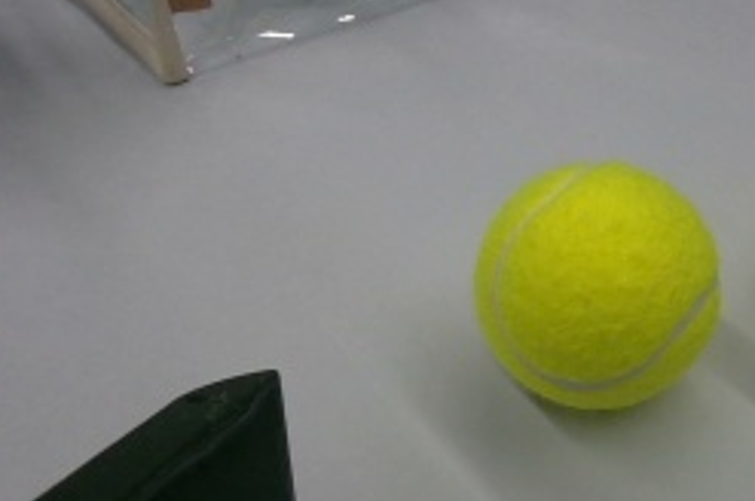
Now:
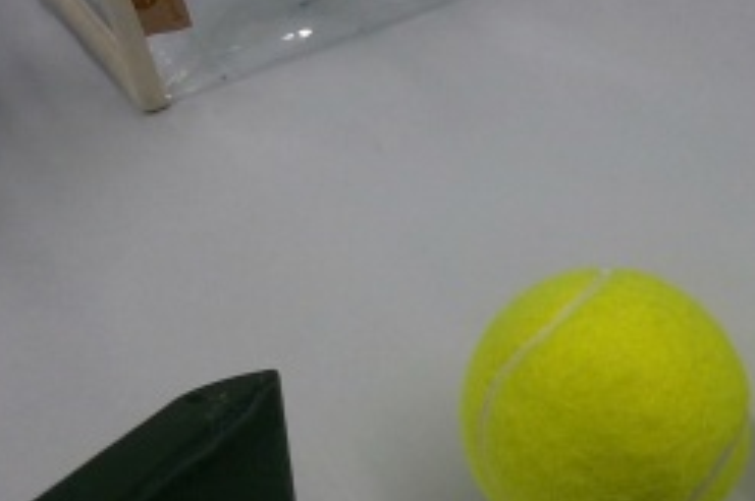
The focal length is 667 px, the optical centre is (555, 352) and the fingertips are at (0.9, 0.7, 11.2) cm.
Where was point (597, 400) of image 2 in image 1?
[594, 244]
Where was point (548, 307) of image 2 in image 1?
[550, 182]
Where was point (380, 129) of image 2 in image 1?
[384, 98]
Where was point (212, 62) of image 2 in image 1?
[227, 44]
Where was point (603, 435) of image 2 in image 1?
[599, 271]
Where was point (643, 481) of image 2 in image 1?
[634, 311]
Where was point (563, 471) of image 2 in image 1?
[567, 305]
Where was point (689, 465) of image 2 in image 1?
[671, 300]
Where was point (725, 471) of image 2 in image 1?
[700, 315]
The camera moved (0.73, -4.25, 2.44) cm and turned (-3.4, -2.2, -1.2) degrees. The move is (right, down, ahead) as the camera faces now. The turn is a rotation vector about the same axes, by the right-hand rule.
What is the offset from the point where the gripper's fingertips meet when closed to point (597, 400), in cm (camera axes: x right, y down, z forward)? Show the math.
Same point in image 1: (594, 244)
Lens distortion: small
Corrected for the turn = (594, 244) rotated by (3.4, 2.2, 1.2) degrees = (623, 204)
Shift in y = 204 - 400 = -196 px
Pixels from centre = 204 - 352 = -148 px
Depth = (focal length * move down - pixels from centre * move ahead) / shift = (667 * (-4.25) - (-148) * 2.44) / (-196) = (-2834.75 - (-361.12)) / (-196) = -2473.63 / (-196) = 12.6 cm
Right of the camera = (x - centre x) * depth / focal length = (597 - 555) * 12.6 / 667 = 0.8 cm
Down from the camera = (y - centre y) * depth / focal length = (400 - 352) * 12.6 / 667 = 0.9 cm
Offset = (right, down, depth) - fingertips = (0.8, 0.9, 12.6) - (0.9, 0.7, 11.2) = (-0.1, 0.2, 1.4) cm
Between the fingers? maybe
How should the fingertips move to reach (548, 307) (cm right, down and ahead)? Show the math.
Same point in image 1: (550, 182)
Lens distortion: small
Corrected for the turn = (550, 182) rotated by (3.4, 2.2, 1.2) degrees = (580, 139)
Shift in y = 139 - 307 = -168 px
Pixels from centre = 139 - 352 = -213 px
Depth = (focal length * move down - pixels from centre * move ahead) / shift = (667 * (-4.25) - (-213) * 2.44) / (-168) = (-2834.75 - (-519.72)) / (-168) = -2315.03 / (-168) = 13.8 cm
Right of the camera = (x - centre x) * depth / focal length = (548 - 555) * 13.8 / 667 = -0.1 cm
Down from the camera = (y - centre y) * depth / focal length = (307 - 352) * 13.8 / 667 = -0.9 cm
Offset = (right, down, depth) - fingertips = (-0.1, -0.9, 13.8) - (0.9, 0.7, 11.2) = (-1.0, -1.6, 2.6) cm
Between the fingers? no
